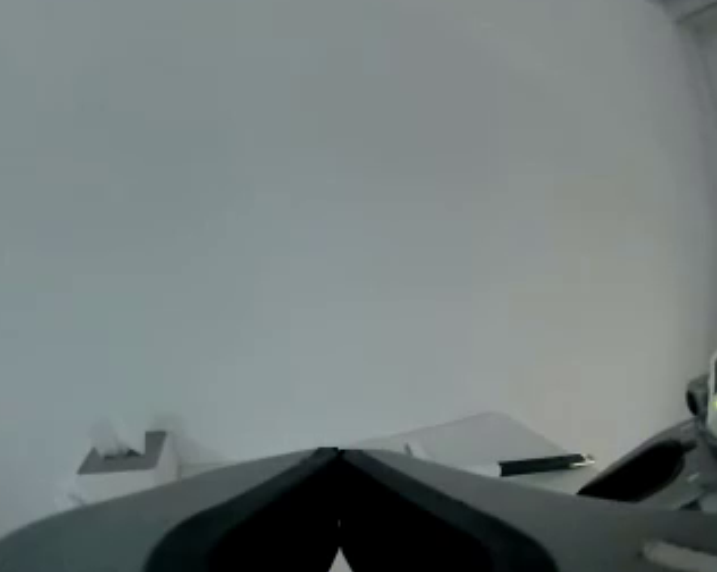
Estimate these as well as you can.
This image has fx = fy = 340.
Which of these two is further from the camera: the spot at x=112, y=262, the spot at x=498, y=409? the spot at x=498, y=409
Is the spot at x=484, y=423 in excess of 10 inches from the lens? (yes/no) yes
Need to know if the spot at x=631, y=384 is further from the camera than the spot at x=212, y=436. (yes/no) yes
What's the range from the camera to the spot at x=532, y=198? around 25.0 inches
